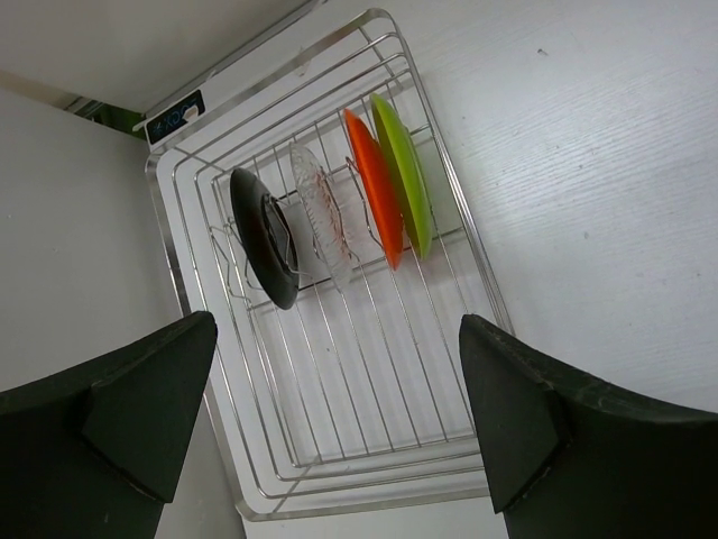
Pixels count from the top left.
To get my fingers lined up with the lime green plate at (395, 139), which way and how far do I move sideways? Right 4cm
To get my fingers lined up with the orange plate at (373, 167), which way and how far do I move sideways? Right 2cm
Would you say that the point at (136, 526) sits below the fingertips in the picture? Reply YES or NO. YES
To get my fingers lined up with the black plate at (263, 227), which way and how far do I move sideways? Left 8cm
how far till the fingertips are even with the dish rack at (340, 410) 12cm
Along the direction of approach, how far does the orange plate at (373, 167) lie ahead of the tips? 19cm
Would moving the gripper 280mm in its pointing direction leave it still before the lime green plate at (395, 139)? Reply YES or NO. NO
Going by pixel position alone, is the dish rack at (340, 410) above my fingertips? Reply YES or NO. NO
